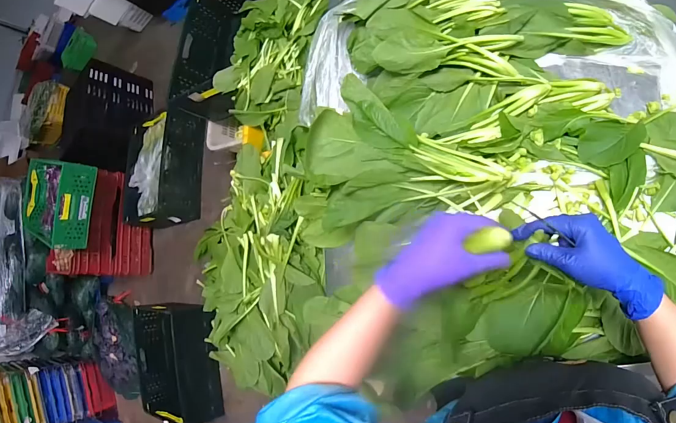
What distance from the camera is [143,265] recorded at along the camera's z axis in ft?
6.483

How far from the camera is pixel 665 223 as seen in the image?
1.335ft

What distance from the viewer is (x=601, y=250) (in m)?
0.292

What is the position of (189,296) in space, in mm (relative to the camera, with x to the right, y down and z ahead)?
(-813, 428, 1887)

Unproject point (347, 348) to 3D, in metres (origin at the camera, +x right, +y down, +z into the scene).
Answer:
(0.007, 0.132, 0.351)

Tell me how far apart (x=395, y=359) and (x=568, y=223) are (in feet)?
1.110

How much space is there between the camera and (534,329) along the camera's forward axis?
416 millimetres

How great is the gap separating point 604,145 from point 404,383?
46.8cm

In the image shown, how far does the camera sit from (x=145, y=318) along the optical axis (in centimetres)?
178.0

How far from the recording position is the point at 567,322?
1.333 feet

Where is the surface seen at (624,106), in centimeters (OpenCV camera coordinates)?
(45.0, -19.2, 46.8)

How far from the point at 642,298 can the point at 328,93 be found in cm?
61.9

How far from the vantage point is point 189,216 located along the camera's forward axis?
1.762 m

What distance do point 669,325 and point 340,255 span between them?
0.511m

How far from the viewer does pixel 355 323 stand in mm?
354

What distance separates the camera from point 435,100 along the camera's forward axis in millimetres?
595
